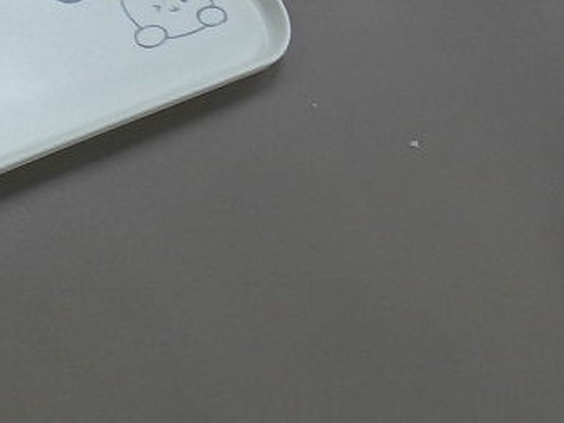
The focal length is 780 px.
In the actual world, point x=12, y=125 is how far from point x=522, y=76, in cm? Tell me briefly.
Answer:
From point x=12, y=125 to point x=522, y=76 it is 34.0 cm.
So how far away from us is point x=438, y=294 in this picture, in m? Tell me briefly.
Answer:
Point x=438, y=294 has a depth from the camera of 0.423 m.
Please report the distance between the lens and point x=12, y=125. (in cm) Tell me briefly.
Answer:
Measured from the camera, point x=12, y=125 is 35.2 cm away.
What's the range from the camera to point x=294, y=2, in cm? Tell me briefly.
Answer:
The distance between the lens and point x=294, y=2 is 46.8 cm.
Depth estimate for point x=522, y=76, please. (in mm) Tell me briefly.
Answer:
From where the picture was taken, point x=522, y=76 is about 535 mm away.
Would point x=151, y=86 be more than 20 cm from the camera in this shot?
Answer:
Yes.
